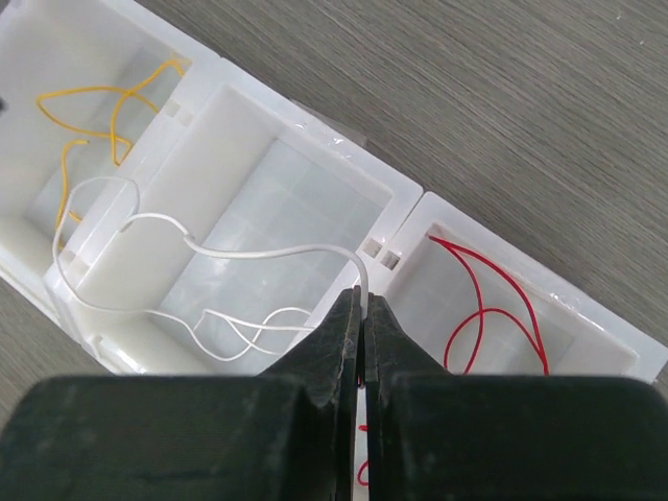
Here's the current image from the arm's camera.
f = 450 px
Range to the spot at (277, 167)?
29.4 centimetres
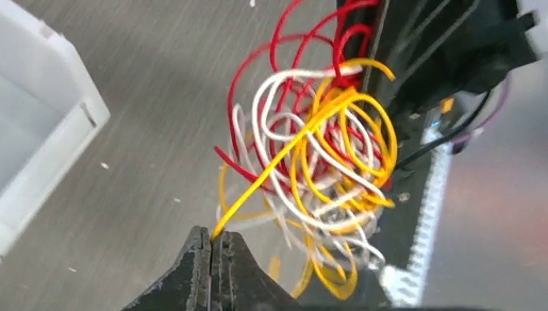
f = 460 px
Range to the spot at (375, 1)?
18.3 centimetres
